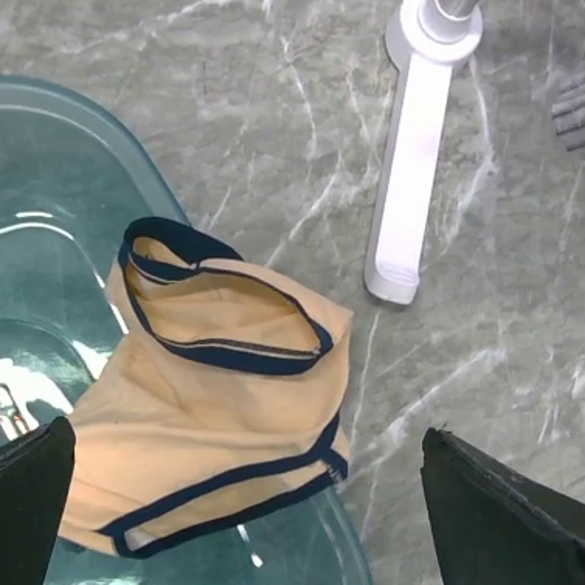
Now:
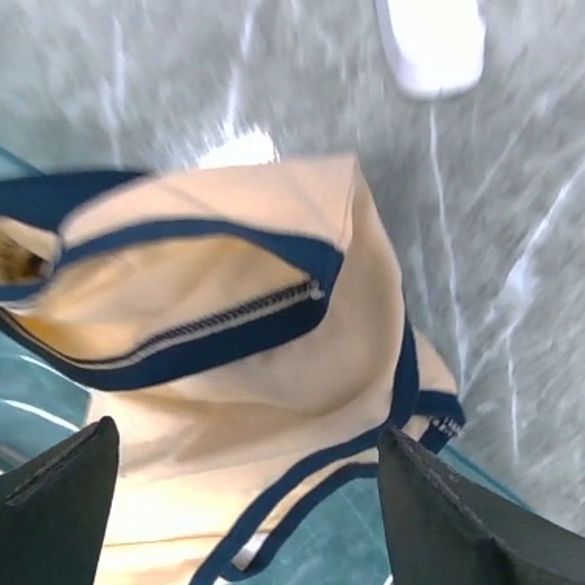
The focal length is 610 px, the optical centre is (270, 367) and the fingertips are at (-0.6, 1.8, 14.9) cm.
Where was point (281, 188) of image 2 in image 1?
[316, 303]
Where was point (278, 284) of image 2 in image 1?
[293, 347]
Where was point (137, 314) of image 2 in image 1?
[206, 323]
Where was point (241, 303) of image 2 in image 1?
[268, 345]
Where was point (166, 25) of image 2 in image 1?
[255, 203]
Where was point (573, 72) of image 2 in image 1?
[455, 328]
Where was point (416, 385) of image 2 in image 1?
[329, 444]
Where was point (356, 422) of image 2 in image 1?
[283, 447]
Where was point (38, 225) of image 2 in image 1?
[175, 253]
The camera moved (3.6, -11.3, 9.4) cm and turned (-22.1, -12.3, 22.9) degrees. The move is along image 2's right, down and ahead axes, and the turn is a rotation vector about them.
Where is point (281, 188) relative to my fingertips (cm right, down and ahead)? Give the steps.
Match in image 1: (316, 303)
Lens distortion: small
Without the rotation = (316, 303) rotated by (22.1, 12.3, -22.9) degrees = (379, -6)
Shift in y = -6 - 188 = -194 px
Pixels from centre = -6 - 367 = -373 px
Depth = (focal length * move down - pixels from centre * move ahead) / shift = (610 * (-11.3) - (-373) * 9.4) / (-194) = (-6893 - (-3506.2)) / (-194) = -3386.8 / (-194) = 17.5 cm
Right of the camera = (x - centre x) * depth / focal length = (281 - 270) * 17.5 / 610 = 0.3 cm
Down from the camera = (y - centre y) * depth / focal length = (188 - 367) * 17.5 / 610 = -5.1 cm
Offset = (right, down, depth) - fingertips = (0.3, -5.1, 17.5) - (-0.6, 1.8, 14.9) = (0.9, -6.9, 2.6) cm
Between the fingers? no
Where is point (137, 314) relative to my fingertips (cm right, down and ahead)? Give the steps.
Match in image 1: (206, 323)
Lens distortion: small
Without the rotation = (206, 323) rotated by (22.1, 12.3, -22.9) degrees = (272, 78)
Shift in y = 78 - 314 = -236 px
Pixels from centre = 78 - 367 = -289 px
Depth = (focal length * move down - pixels from centre * move ahead) / shift = (610 * (-11.3) - (-289) * 9.4) / (-236) = (-6893 - (-2716.6)) / (-236) = -4176.4 / (-236) = 17.7 cm
Right of the camera = (x - centre x) * depth / focal length = (137 - 270) * 17.7 / 610 = -3.9 cm
Down from the camera = (y - centre y) * depth / focal length = (314 - 367) * 17.7 / 610 = -1.5 cm
Offset = (right, down, depth) - fingertips = (-3.9, -1.5, 17.7) - (-0.6, 1.8, 14.9) = (-3.3, -3.3, 2.8) cm
Between the fingers? no
